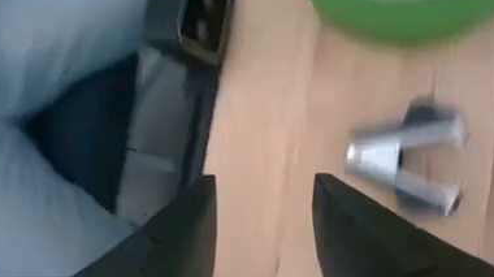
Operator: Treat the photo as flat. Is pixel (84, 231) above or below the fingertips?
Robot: Pixel (84, 231) appears below the fingertips in the photo.
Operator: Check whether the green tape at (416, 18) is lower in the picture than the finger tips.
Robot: No.
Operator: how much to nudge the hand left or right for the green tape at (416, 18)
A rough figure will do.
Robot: Close to 8 cm to the right.
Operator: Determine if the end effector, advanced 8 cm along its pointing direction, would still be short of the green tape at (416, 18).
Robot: Yes
